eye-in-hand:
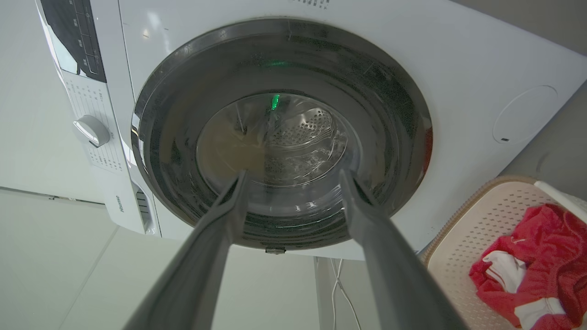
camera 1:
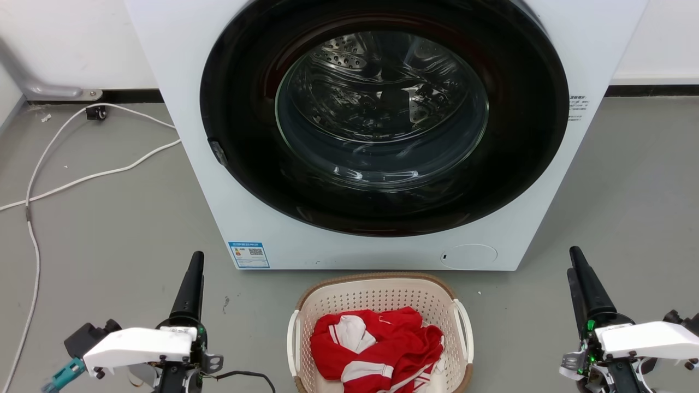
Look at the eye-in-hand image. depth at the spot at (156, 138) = 13.6 in
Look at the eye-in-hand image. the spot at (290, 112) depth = 15.6 in
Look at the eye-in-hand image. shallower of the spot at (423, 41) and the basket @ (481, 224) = The spot at (423, 41)
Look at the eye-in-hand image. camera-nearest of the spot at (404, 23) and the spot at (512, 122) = The spot at (404, 23)
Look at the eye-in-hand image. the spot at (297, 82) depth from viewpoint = 11.7 in
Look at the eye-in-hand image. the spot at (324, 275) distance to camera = 55.4 in
